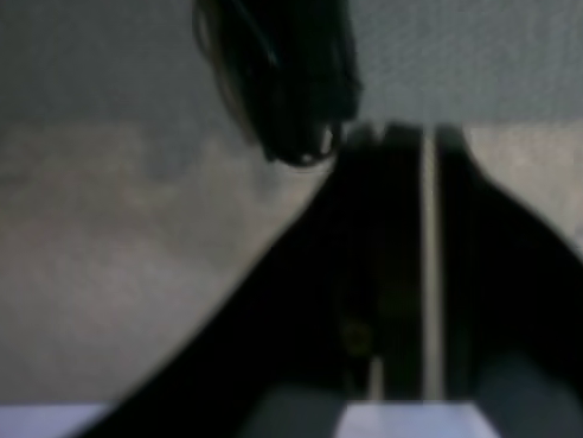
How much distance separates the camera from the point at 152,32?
33.4 cm.
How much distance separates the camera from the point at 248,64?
33.2 cm.
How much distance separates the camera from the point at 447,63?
32.2 cm.
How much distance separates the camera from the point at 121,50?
34.2 cm.
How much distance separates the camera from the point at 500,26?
30.5 cm.
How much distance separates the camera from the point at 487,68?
32.1 cm.
